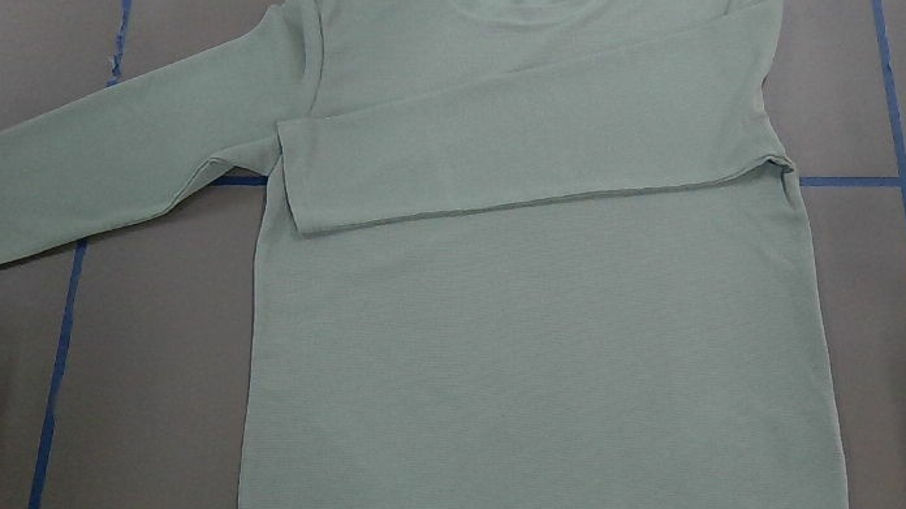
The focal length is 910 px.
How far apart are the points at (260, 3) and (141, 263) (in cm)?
31.4
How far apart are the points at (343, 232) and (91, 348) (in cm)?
24.9
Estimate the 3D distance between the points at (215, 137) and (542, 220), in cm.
33.9
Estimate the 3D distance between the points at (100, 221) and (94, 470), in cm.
23.7
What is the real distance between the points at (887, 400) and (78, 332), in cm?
74.2
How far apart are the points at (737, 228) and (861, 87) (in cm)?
21.4
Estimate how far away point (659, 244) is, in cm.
87.5
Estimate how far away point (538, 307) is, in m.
0.850
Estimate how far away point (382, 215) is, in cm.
88.1
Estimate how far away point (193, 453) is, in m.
0.799
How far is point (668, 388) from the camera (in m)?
0.824
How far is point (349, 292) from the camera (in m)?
0.854
